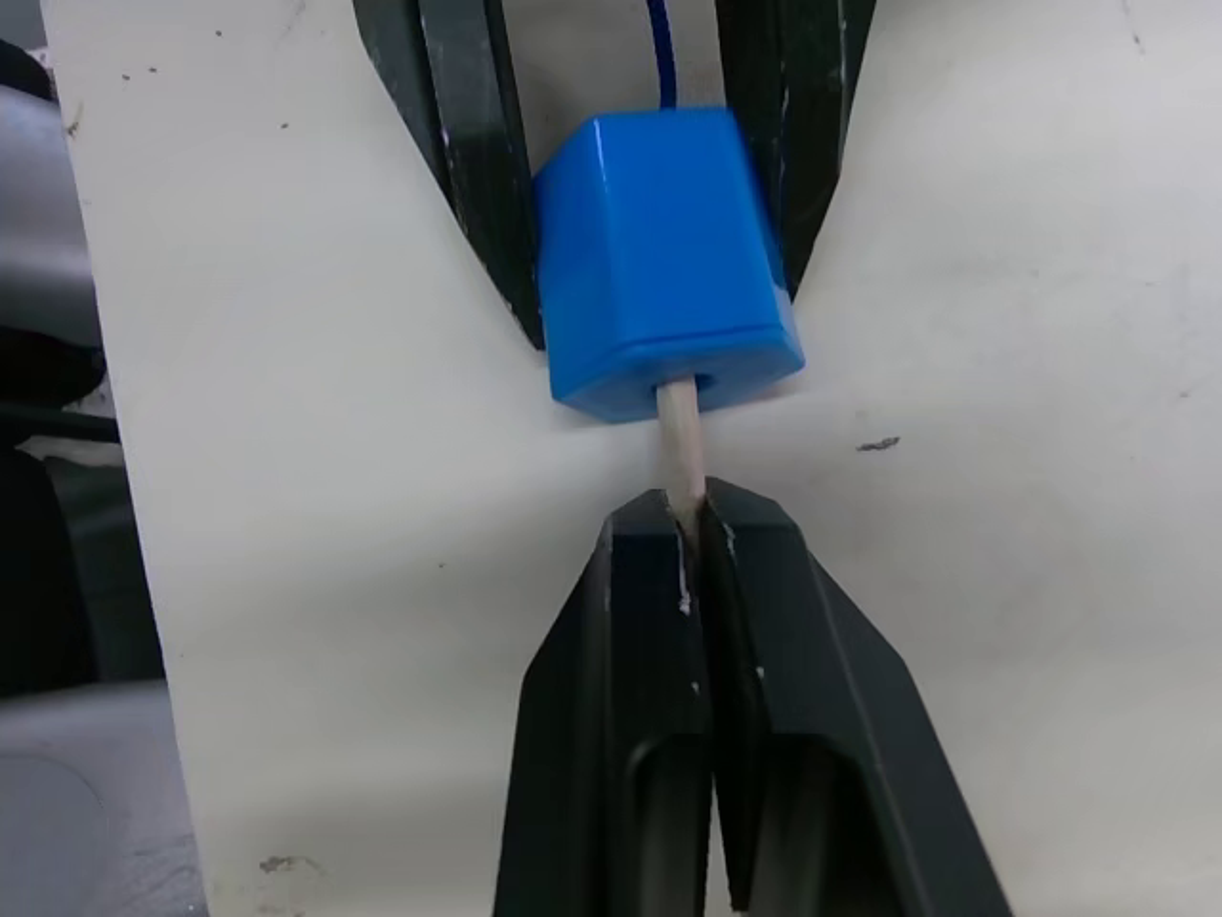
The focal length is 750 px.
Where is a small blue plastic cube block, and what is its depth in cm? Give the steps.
Location: (659, 258)
Edges: (640, 112), (678, 377)
Size in the image = √((678 - 640)² + (377 - 112)²) = 268 px
Actual size ≈ 3.3 cm
Distance = focal length × actual size / size in the image = 750 × 3.3 / 268 = 9.2 cm
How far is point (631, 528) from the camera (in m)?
0.083
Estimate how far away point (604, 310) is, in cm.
8.6
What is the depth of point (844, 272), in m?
0.110
